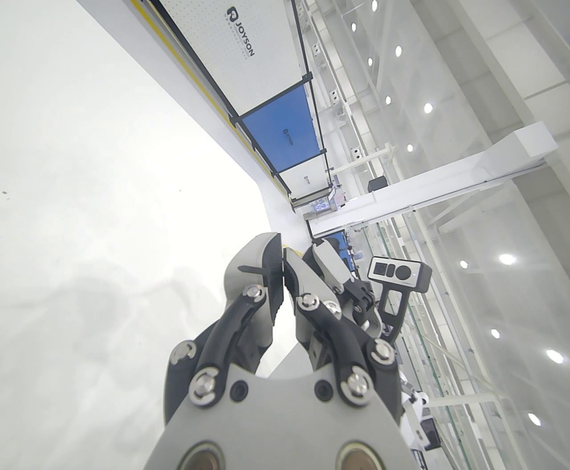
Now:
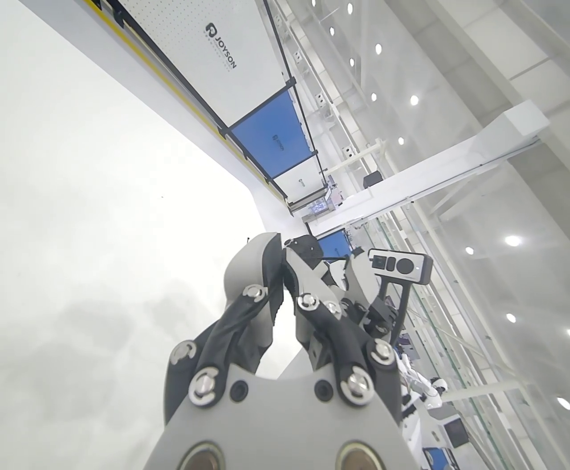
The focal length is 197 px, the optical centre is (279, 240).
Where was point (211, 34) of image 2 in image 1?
[232, 18]
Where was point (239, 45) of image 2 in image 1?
[258, 32]
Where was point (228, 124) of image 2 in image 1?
[239, 113]
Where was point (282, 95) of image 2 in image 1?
[297, 89]
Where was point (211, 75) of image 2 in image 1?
[226, 60]
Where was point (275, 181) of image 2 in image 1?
[281, 175]
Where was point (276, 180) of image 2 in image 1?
[281, 174]
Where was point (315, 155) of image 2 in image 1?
[323, 154]
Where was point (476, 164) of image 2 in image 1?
[480, 180]
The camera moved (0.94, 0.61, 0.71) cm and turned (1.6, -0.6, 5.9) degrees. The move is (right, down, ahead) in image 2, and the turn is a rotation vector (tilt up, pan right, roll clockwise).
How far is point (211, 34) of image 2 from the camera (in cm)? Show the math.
Match in image 1: (232, 18)
Lens distortion: small
Corrected for the turn = (232, 18) rotated by (-1.6, 0.6, -5.9) degrees = (214, 36)
Shift in x = 214 - 211 = 3 px, too small to triangulate
Depth ≈ 131.1 cm
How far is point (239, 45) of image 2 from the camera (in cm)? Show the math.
Match in image 1: (258, 32)
Lens distortion: small
Corrected for the turn = (258, 32) rotated by (-1.6, 0.6, -5.9) degrees = (240, 47)
Shift in y = 47 - 45 = 2 px, too small to triangulate
Depth ≈ 139.6 cm
